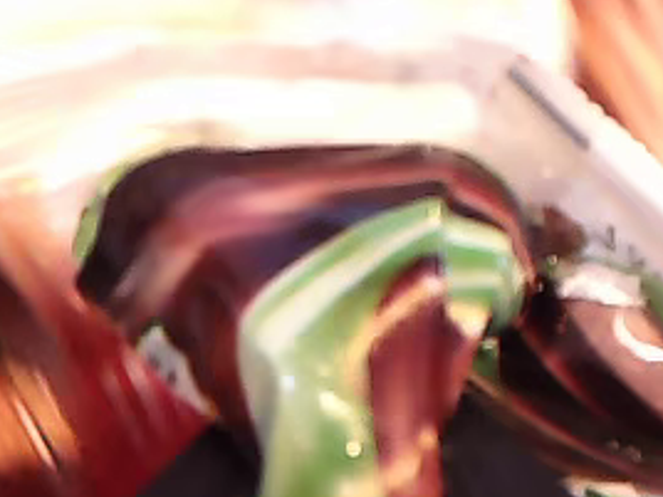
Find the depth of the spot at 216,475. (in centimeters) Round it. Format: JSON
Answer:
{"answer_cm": 10}
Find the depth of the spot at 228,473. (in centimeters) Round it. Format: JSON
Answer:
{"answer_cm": 10}
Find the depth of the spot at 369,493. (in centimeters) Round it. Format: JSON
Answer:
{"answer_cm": 9}
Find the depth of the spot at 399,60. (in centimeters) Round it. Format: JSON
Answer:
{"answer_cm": 13}
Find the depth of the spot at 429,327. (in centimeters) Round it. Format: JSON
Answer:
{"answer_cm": 10}
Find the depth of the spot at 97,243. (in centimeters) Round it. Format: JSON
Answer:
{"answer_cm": 12}
